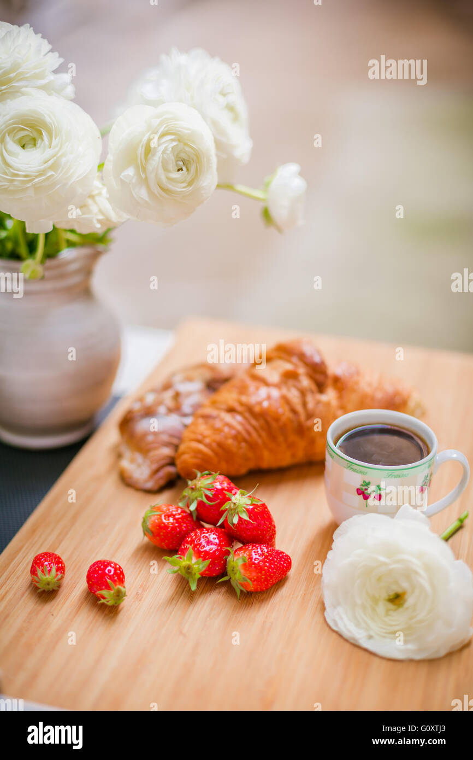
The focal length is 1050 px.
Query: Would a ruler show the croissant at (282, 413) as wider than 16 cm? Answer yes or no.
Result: No
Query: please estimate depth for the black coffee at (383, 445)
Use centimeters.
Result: Its depth is about 61.8 cm.
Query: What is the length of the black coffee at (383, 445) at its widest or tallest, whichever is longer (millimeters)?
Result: About 54 mm, I think.
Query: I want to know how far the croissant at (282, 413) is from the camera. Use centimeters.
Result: Maybe 67.1 cm.
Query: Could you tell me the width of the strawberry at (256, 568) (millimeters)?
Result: Approximately 27 mm.
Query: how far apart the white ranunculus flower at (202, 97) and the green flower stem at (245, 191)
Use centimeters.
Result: Approximately 7.5 cm.
